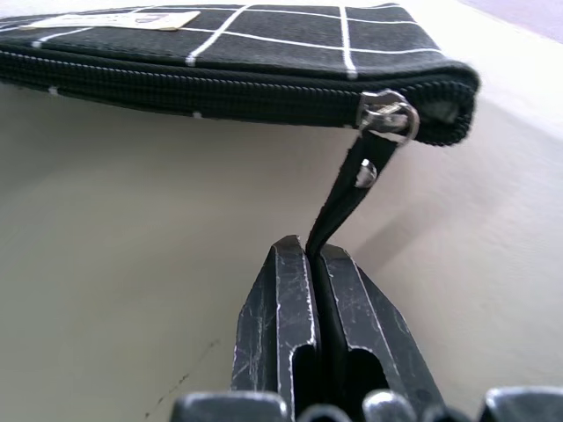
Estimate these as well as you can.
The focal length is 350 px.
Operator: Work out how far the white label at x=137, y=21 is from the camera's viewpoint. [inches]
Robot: 4.6 in
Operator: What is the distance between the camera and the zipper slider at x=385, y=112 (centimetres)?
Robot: 7.2 cm
